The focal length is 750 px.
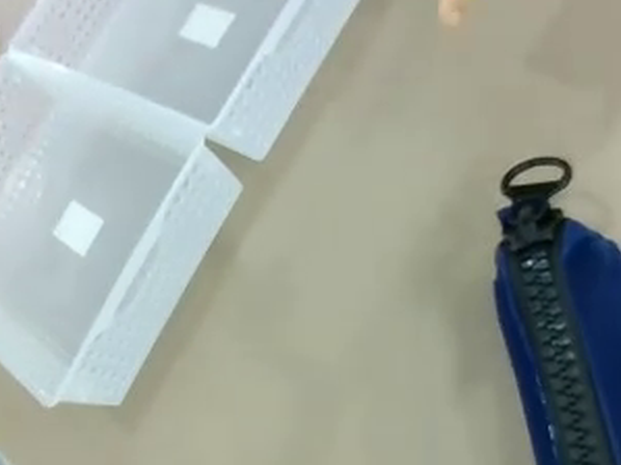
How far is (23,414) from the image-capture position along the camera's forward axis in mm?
591

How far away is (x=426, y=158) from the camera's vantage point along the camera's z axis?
0.503m

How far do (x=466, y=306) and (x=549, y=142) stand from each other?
11.9 cm

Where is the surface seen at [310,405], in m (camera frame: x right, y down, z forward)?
(0.000, 0.111, 0.478)

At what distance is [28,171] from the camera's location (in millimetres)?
693

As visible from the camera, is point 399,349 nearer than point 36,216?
Yes

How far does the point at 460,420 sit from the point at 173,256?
0.750 ft

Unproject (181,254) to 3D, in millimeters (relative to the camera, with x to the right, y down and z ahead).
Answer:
(-92, 15, 534)

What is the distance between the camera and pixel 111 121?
0.652 metres

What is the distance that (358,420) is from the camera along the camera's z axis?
1.509ft

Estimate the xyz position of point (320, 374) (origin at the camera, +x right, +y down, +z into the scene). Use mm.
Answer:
(7, 92, 483)

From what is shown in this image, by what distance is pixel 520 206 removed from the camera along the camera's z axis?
0.389 m

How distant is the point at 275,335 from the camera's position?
20.03 inches

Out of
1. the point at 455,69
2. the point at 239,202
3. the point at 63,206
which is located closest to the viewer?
the point at 455,69

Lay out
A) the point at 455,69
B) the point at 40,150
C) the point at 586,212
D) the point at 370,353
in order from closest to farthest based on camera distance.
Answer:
1. the point at 586,212
2. the point at 370,353
3. the point at 455,69
4. the point at 40,150

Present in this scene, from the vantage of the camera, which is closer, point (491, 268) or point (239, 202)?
point (491, 268)

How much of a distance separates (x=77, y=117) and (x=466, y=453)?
471 mm

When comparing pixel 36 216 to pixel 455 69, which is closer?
pixel 455 69

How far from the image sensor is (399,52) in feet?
1.788

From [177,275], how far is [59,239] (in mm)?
159

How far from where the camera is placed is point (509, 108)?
488 mm

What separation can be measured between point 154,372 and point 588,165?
1.105 ft

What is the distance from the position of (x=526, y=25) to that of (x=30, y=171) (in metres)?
0.467
